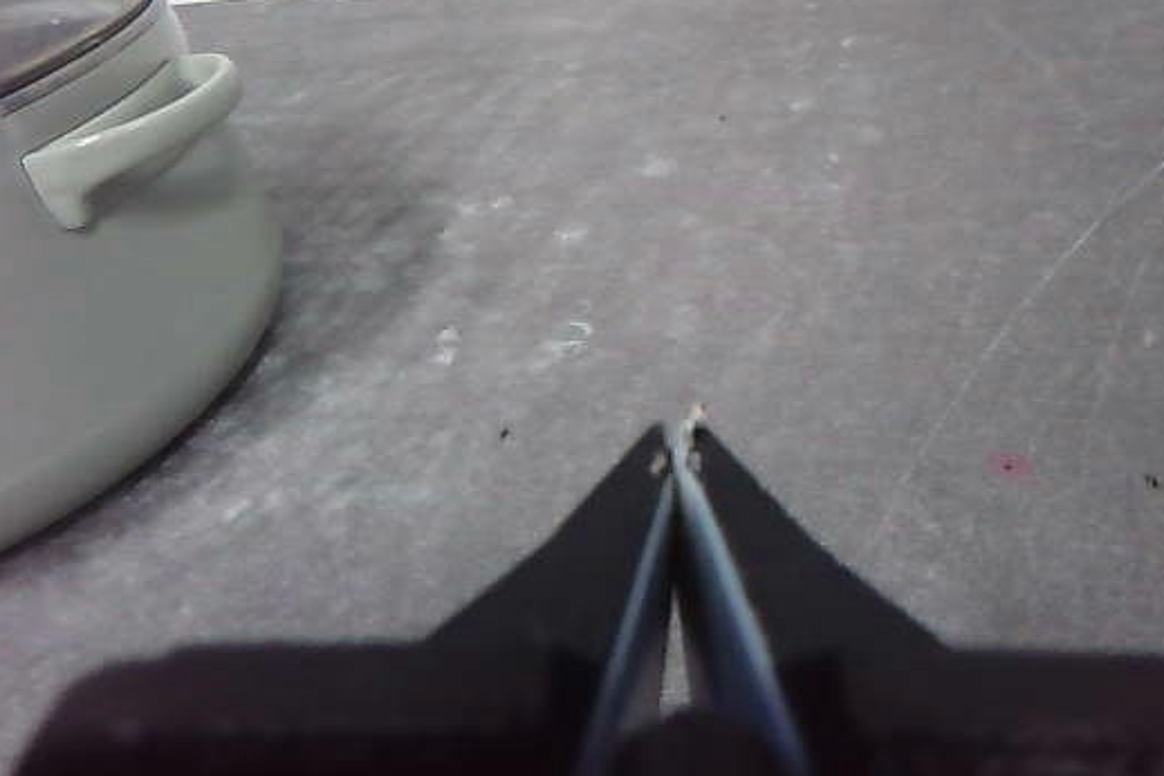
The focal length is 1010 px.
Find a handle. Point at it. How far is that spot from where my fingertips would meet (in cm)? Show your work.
Where the fingertips would meet: pixel (676, 449), depth ≈ 13.4 cm
Handle: pixel (93, 155), depth ≈ 28.0 cm
Forward = object depth - fingertip depth = 28.0 - 13.4 = 14.6 cm
Right of the fingertips ≈ -16.0 cm
Down from the fingertips ≈ -5.3 cm
Total distance = sqrt(forward^2 + right^2 + down^2) = sqrt(14.6^2 + (-16.0)^2 + (-5.3)^2) = 22.3 cm
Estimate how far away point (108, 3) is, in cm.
38.7
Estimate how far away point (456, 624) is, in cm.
8.2
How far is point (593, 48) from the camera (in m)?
0.64
